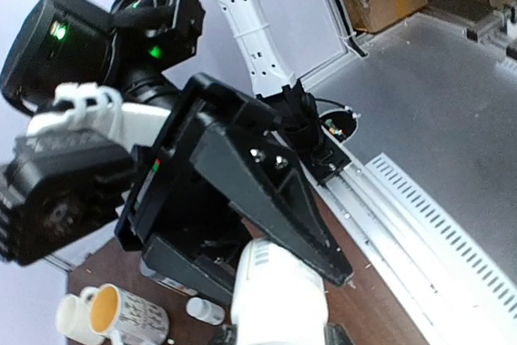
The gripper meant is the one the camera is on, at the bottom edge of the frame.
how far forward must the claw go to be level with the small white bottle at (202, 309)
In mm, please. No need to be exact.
234 millimetres.
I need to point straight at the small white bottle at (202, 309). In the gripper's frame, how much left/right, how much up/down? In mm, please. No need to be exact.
Left by 112 millimetres and down by 252 millimetres.
